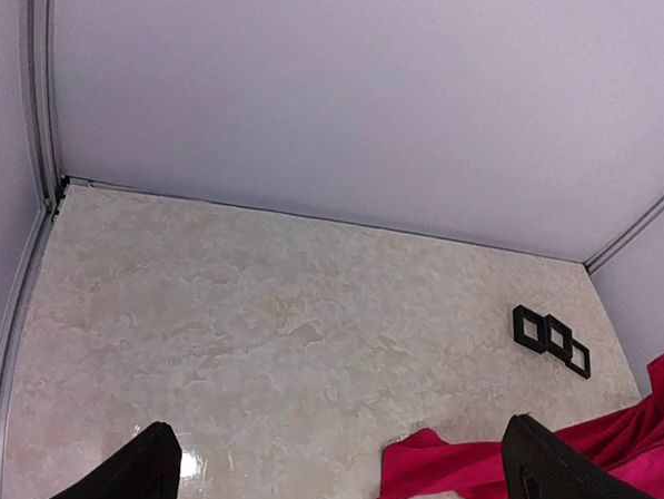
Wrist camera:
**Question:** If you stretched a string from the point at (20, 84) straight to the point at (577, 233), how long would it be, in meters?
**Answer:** Straight line: 1.030 meters.

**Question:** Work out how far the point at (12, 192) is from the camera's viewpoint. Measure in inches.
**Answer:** Roughly 13.8 inches from the viewpoint.

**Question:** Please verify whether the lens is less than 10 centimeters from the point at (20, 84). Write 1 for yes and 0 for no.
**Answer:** 0

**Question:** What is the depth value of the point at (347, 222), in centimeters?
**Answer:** The depth is 63.2 centimeters.

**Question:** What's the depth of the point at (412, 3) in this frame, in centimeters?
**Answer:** The point at (412, 3) sits about 35.8 centimeters away.

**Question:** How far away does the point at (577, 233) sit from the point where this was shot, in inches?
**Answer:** Somewhere near 30.2 inches.

